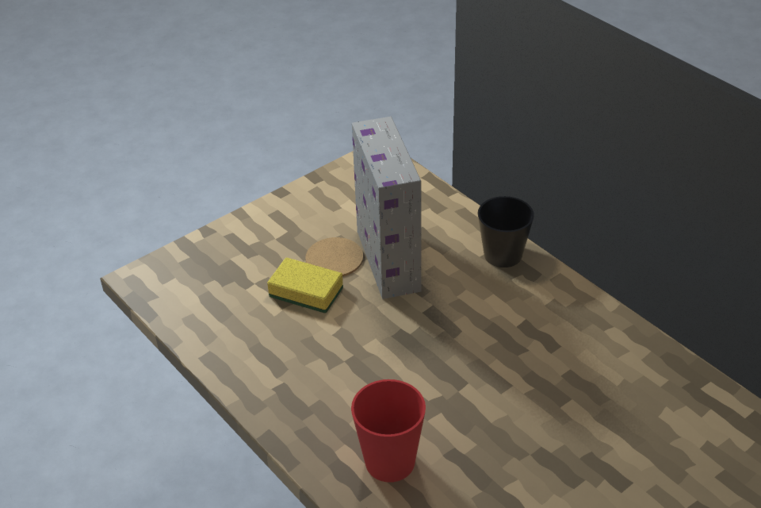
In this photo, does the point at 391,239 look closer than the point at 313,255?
Yes

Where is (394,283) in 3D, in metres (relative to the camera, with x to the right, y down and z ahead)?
(0.020, 0.042, 1.551)

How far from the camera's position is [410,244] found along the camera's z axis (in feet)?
4.957

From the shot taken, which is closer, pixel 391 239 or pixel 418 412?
pixel 418 412

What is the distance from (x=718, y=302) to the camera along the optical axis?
165.6 cm

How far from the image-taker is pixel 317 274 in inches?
61.65

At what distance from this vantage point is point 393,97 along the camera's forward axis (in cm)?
319.2

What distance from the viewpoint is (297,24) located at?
3.520m

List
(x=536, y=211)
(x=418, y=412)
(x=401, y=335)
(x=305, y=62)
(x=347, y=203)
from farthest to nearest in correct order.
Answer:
(x=305, y=62), (x=536, y=211), (x=347, y=203), (x=401, y=335), (x=418, y=412)

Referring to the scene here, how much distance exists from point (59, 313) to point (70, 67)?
3.575 ft

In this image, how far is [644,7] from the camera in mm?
3544

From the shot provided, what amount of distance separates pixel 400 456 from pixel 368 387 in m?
0.089

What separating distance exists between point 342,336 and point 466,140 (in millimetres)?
606

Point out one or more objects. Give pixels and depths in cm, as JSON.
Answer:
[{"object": "box", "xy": [388, 206], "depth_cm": 145.7}, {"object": "cup", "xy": [388, 417], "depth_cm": 134.5}]

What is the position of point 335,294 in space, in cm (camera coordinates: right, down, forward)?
(-6.4, 5.8, 156.3)

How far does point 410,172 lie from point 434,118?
1677 mm

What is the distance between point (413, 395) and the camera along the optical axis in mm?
1308

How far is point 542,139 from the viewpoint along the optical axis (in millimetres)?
1813
